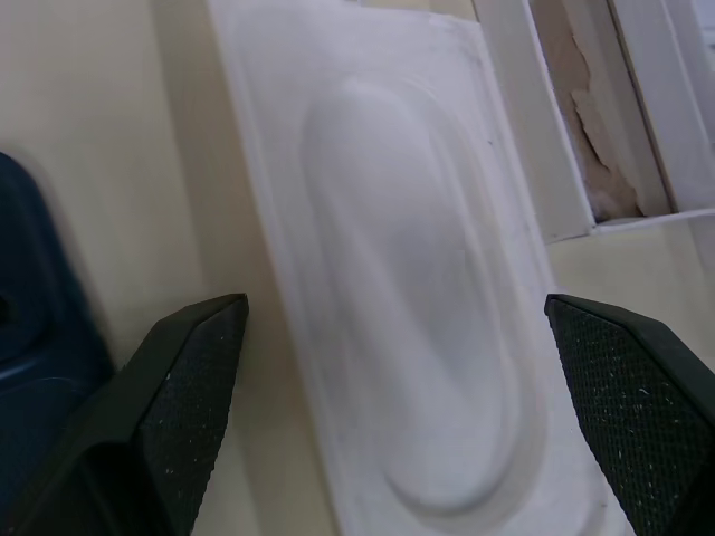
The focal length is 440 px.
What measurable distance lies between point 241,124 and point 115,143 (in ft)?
0.10

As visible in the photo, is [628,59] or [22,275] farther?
[628,59]

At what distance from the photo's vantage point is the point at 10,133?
0.09m

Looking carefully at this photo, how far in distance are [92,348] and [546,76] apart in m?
0.16

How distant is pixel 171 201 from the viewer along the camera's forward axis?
0.10 m

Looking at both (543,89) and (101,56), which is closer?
(101,56)

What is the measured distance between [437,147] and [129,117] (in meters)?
0.09

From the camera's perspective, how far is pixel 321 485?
0.10 metres

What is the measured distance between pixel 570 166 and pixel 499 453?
9.8 cm

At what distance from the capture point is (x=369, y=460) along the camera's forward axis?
103 millimetres

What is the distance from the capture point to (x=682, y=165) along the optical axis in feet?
0.69

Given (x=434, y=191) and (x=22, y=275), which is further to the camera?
(x=434, y=191)

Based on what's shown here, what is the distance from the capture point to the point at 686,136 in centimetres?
20.9

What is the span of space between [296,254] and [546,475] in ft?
0.33

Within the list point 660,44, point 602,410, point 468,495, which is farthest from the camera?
point 660,44

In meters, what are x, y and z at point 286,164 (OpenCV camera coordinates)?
(-0.018, -0.027, 0.112)

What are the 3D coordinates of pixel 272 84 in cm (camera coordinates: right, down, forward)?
(-2.2, -4.8, 11.4)

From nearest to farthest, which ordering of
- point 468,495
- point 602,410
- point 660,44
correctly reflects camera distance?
point 602,410
point 468,495
point 660,44

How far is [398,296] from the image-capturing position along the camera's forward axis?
4.64 inches

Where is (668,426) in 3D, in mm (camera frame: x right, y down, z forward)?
(45, 22, 62)

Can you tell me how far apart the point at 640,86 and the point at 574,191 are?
11.3 cm

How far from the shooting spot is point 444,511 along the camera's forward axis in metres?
0.11

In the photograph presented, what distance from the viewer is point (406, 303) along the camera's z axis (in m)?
0.12
